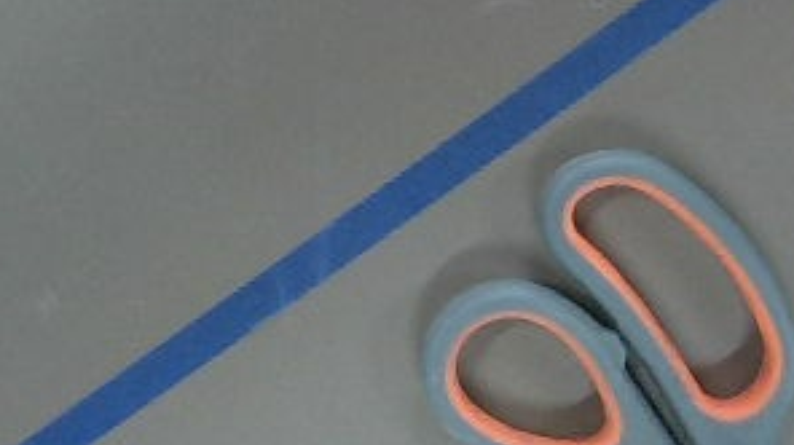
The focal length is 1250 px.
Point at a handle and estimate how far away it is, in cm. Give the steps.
Position in the image: (733, 432)
Edges: (653, 384), (782, 298)
Apparent size = √((782 − 653)² + (384 − 298)²) = 155 px
Physical size ≈ 3.4 cm
Distance = focal length × physical size ÷ apparent size = 1250 × 3.4 ÷ 155 = 27.4 cm
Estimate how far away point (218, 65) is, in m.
0.28
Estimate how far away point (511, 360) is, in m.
0.29
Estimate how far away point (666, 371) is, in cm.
27.7
